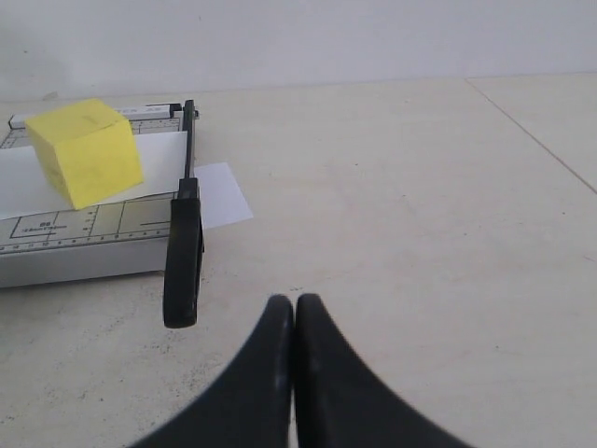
How far should the paper @ (25, 190) move left/right, up/down and forward/back, in the camera's frame, to reach where the yellow cube @ (84, 140) is? (Unit: centimeters) Use signs: + is right and up and forward. Return JSON.
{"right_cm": 7.1, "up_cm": 3.7, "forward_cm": -4.5}

Is the 20 centimetres opening of the gripper wide enough for the yellow cube @ (84, 140)? Return JSON.
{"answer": true}

